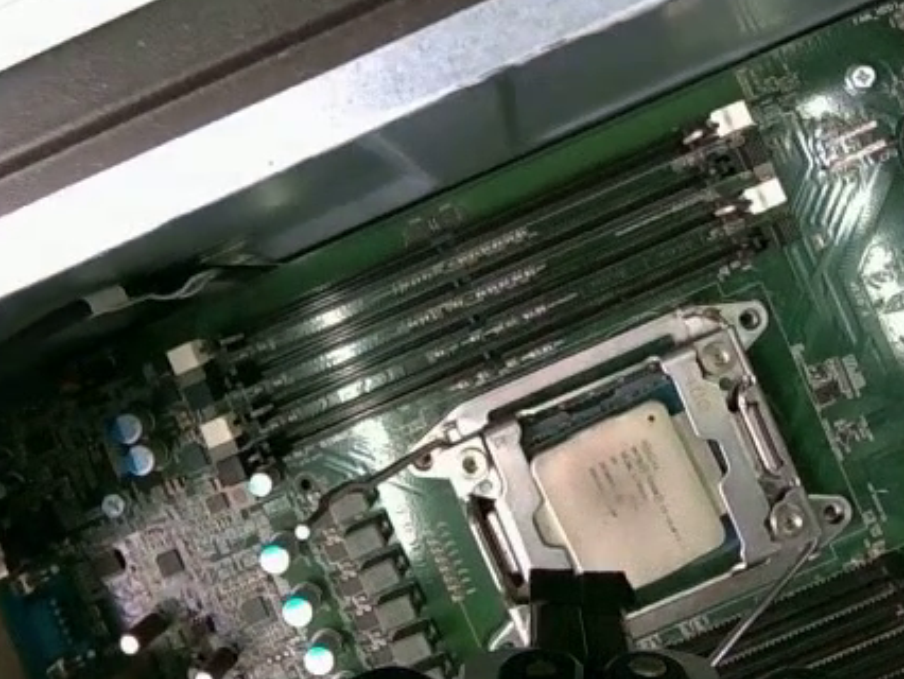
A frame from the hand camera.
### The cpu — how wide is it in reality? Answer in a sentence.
I'd estimate 0.039 m.

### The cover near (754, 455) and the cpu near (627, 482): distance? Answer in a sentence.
The distance is about 0.034 m.

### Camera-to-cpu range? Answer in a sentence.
The camera is 0.214 m from the cpu.

